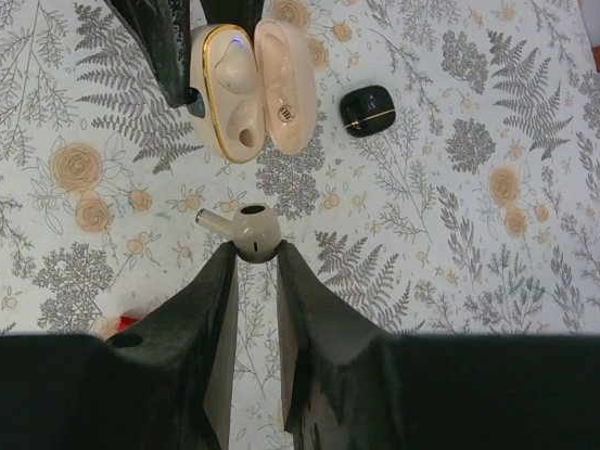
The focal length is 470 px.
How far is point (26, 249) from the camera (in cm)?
36.7
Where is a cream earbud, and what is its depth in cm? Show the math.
Position in the image: (253, 229)
Endpoints: (231, 240), (260, 204)
Size in pixels = sqrt((260 - 231)^2 + (240 - 204)^2) = 46 px
True size: about 1.4 cm
Depth = focal length * true size / size in pixels = 470 * 1.4 / 46 = 14.3 cm
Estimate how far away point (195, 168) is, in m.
0.409
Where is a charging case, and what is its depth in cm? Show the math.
Position in the image: (253, 79)
Endpoints: (244, 30), (257, 154)
Size in pixels = sqrt((257 - 244)^2 + (154 - 30)^2) = 125 px
True size: about 4.9 cm
Depth = focal length * true size / size in pixels = 470 * 4.9 / 125 = 18.4 cm
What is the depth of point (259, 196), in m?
0.423
